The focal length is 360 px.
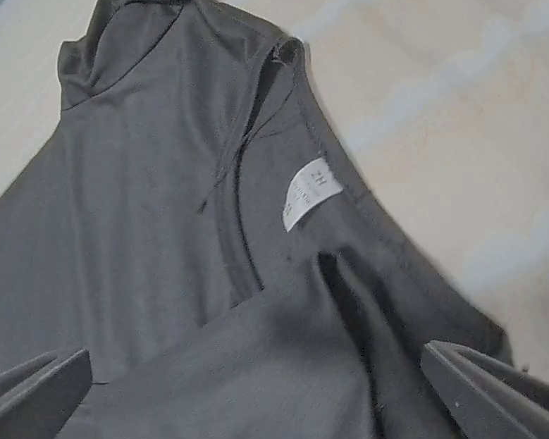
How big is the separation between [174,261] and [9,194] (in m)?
0.298

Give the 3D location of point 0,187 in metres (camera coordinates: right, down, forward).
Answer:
(-0.348, -0.032, 0.388)

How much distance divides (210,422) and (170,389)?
1.07 inches

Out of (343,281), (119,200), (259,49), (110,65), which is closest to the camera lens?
(343,281)

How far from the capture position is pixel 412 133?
14.9 centimetres

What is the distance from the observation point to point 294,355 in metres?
0.142

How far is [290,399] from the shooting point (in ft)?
0.452

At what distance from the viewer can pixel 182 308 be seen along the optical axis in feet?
0.610

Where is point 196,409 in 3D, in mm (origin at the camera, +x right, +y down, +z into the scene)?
(-34, 87, 156)

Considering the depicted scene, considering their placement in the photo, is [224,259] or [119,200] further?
[119,200]

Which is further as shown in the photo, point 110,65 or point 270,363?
point 110,65

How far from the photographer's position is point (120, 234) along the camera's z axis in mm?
225

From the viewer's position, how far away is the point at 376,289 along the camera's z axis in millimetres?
138

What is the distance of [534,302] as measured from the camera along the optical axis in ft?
0.366

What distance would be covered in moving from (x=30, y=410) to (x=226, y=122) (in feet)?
0.559

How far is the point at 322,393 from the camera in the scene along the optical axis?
13.2 centimetres

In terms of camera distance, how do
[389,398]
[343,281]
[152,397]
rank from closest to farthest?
[389,398] < [343,281] < [152,397]

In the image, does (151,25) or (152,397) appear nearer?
(152,397)

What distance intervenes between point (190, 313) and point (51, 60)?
43.2cm

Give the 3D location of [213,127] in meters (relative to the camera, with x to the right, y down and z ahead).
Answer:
(-0.036, -0.053, 0.206)

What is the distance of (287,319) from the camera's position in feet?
0.479

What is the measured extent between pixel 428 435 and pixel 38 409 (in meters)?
0.116

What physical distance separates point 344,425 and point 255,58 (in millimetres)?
181
